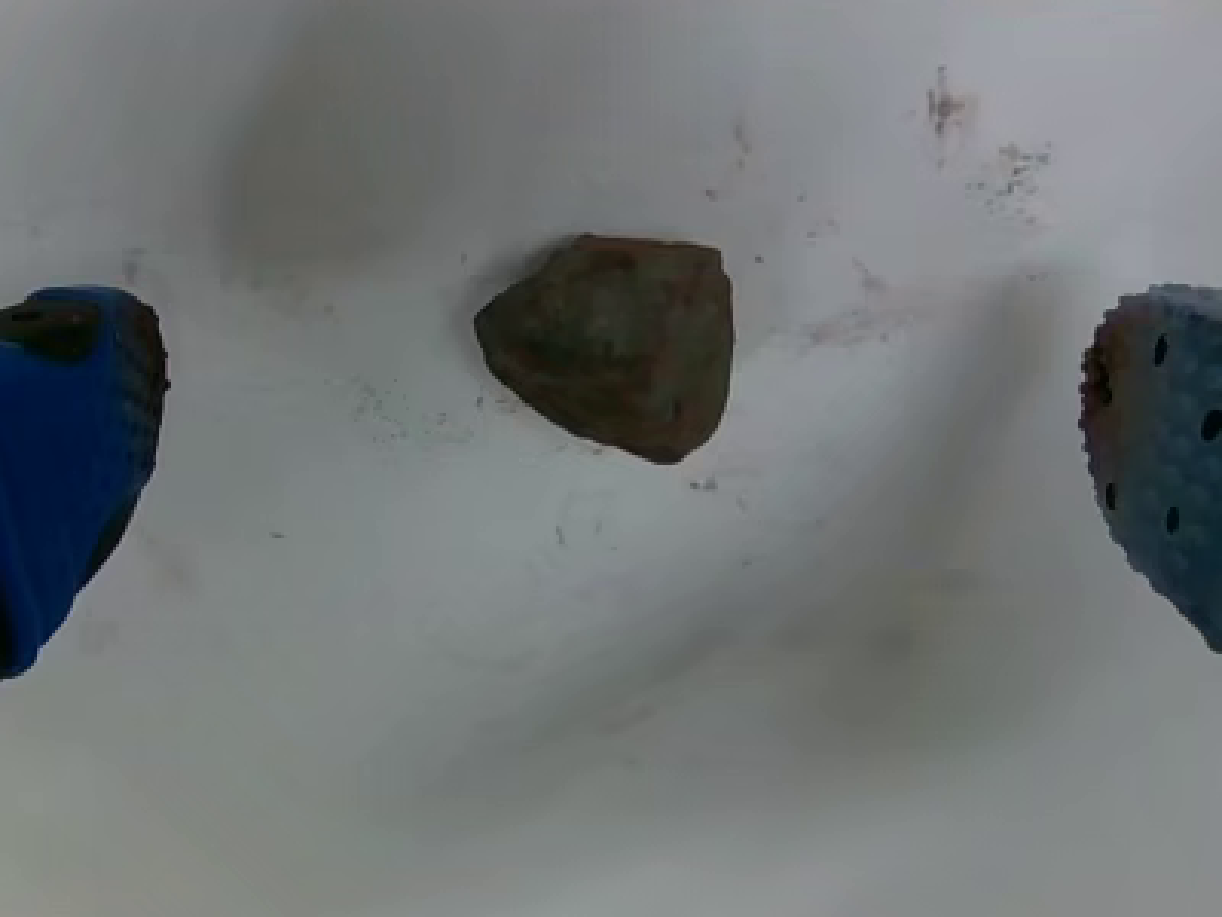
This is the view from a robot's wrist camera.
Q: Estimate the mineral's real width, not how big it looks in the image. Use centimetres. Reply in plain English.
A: To fit around the mineral, the fingers should spread 2.6 cm.
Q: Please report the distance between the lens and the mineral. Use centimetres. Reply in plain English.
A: The distance from the camera to the mineral comes out to 11.2 cm.
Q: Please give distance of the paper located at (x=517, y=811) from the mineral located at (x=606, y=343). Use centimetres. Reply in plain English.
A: The paper and the mineral sit about 8.9 cm from each other.
